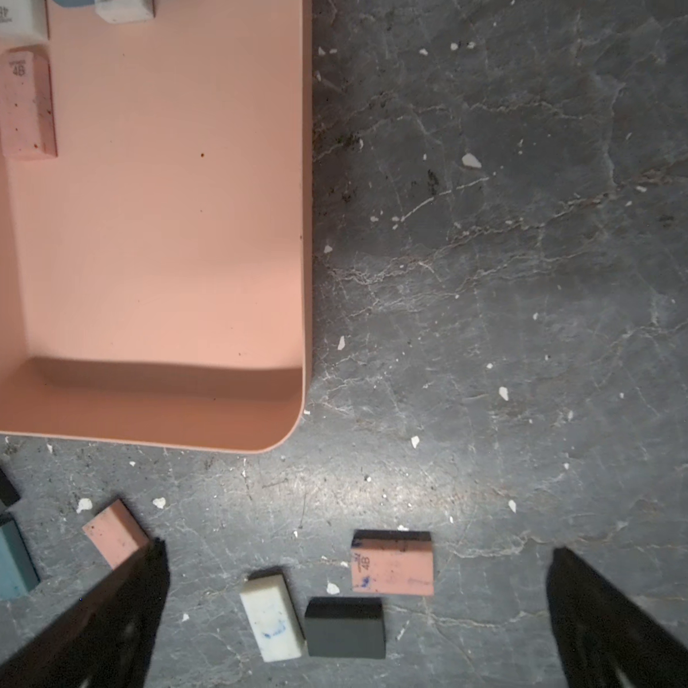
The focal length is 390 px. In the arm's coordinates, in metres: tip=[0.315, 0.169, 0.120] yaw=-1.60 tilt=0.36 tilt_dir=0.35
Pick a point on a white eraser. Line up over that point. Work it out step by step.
White eraser: at (264, 595)
Where the gripper would land: (394, 419)
Gap right in the image ≈ -0.073 m
Gap up in the image ≈ -0.099 m
Image right, in the arm's axes = (cos(yaw), sin(yaw)) = (cos(-1.60), sin(-1.60)) = (-0.029, -1.000)
Image up, in the arm's axes = (-sin(yaw), cos(yaw)) = (1.000, -0.029)
Move = gap right × image right + gap up × image up = -0.073 × (-0.029, -1.000) + (-0.099) × (1.000, -0.029) = (-0.097, 0.076) m
New position = tip + move = (0.315, 0.169) + (-0.097, 0.076) = (0.218, 0.245) m
Length of the move = √((-0.097)² + 0.076²) = 0.123 m
Already lined up (within 0.02 m)? 0.123 ≥ 0.02, so no
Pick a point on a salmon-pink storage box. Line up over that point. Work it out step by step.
Salmon-pink storage box: at (119, 278)
Where the gripper would land: (394, 419)
Gap right in the image ≈ -0.151 m
Gap up in the image ≈ 0.069 m
Image right, in the arm's axes = (cos(yaw), sin(yaw)) = (cos(-1.60), sin(-1.60)) = (-0.029, -1.000)
Image up, in the arm's axes = (-sin(yaw), cos(yaw)) = (1.000, -0.029)
Move = gap right × image right + gap up × image up = -0.151 × (-0.029, -1.000) + 0.069 × (1.000, -0.029) = (0.073, 0.149) m
New position = tip + move = (0.315, 0.169) + (0.073, 0.149) = (0.388, 0.318) m
Length of the move = √(0.073² + 0.149²) = 0.166 m
Already lined up (within 0.02 m)? 0.166 ≥ 0.02, so no
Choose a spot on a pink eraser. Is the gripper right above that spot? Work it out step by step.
Pink eraser: at (23, 92)
Where the gripper would land: (394, 419)
Gap right in the image ≈ -0.189 m
Gap up in the image ≈ 0.156 m
Image right, in the arm's axes = (cos(yaw), sin(yaw)) = (cos(-1.60), sin(-1.60)) = (-0.029, -1.000)
Image up, in the arm's axes = (-sin(yaw), cos(yaw)) = (1.000, -0.029)
Move = gap right × image right + gap up × image up = -0.189 × (-0.029, -1.000) + 0.156 × (1.000, -0.029) = (0.161, 0.184) m
New position = tip + move = (0.315, 0.169) + (0.161, 0.184) = (0.476, 0.353) m
Length of the move = √(0.161² + 0.184²) = 0.244 m
Lined up (within 0.02 m)? 0.244 ≥ 0.02, so no
